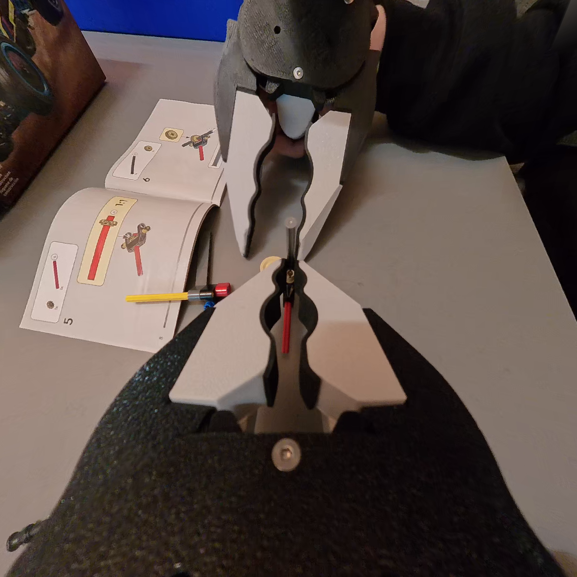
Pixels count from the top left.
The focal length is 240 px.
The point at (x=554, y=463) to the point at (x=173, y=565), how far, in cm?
21.2 cm
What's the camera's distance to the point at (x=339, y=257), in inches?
7.7 in
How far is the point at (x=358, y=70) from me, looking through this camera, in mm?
139 mm
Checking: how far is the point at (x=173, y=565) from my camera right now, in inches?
1.5 in
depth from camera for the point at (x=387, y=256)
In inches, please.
7.8 in
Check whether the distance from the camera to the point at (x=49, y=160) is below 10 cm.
no
